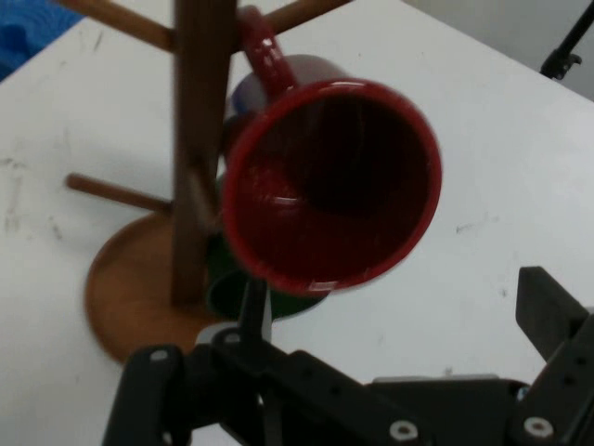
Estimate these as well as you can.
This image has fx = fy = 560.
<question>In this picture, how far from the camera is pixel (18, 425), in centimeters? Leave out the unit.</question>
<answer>37.9</answer>
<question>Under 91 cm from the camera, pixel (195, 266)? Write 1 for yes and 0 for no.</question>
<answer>1</answer>
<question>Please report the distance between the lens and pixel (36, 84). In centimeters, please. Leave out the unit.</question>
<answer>52.3</answer>
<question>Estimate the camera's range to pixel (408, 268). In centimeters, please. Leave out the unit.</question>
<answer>50.5</answer>
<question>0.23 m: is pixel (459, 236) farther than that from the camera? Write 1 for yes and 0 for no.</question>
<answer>1</answer>
